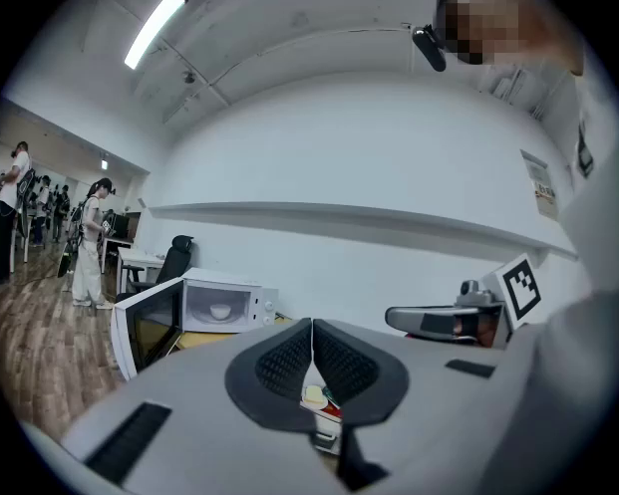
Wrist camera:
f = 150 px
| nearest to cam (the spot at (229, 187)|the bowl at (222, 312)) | The bowl at (222, 312) |
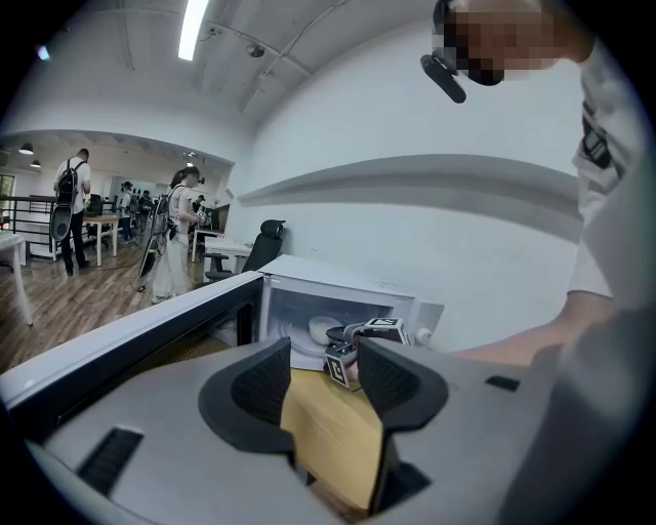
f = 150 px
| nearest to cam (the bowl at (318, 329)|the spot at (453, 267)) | The bowl at (318, 329) |
